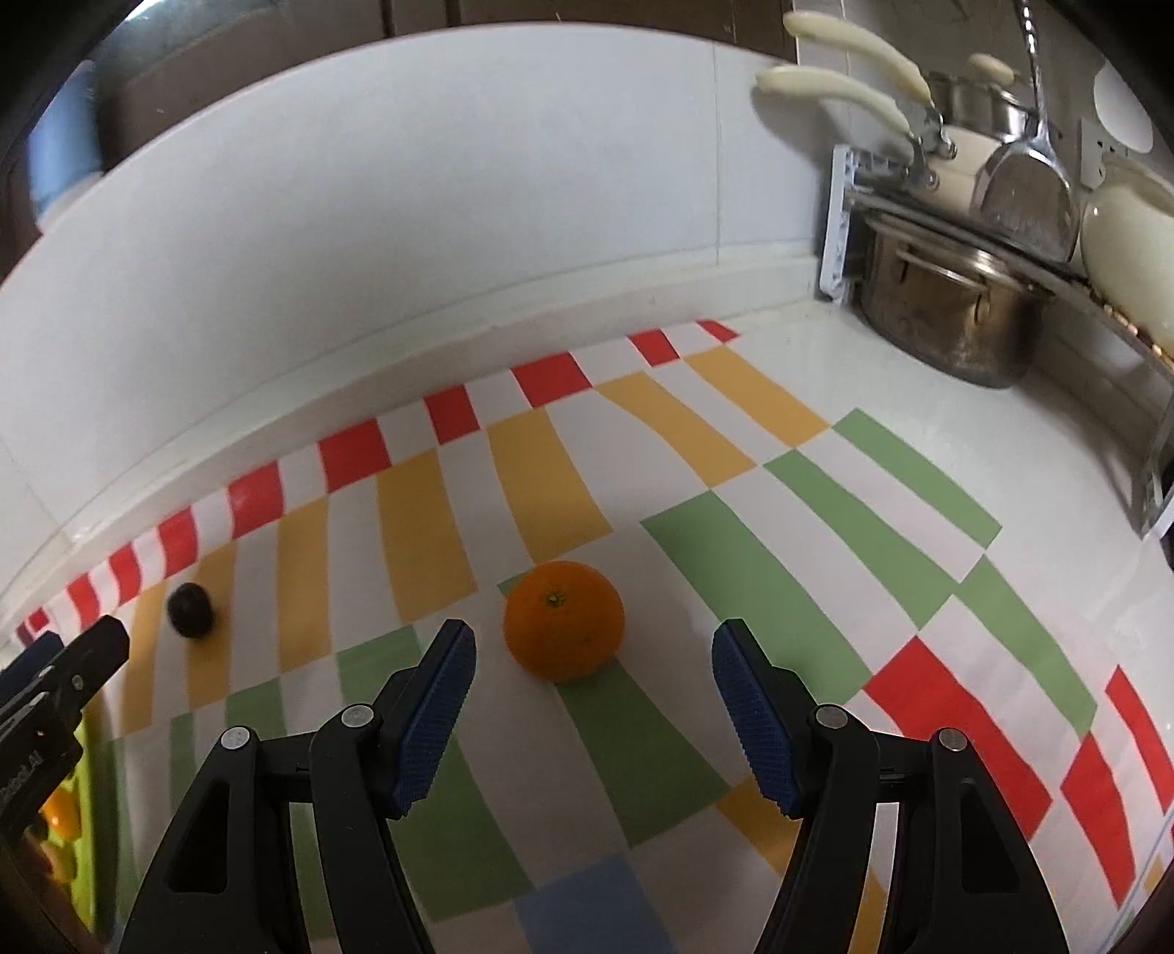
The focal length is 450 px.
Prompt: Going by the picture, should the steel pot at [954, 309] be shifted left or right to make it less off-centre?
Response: left

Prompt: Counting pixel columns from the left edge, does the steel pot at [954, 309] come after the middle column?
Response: yes

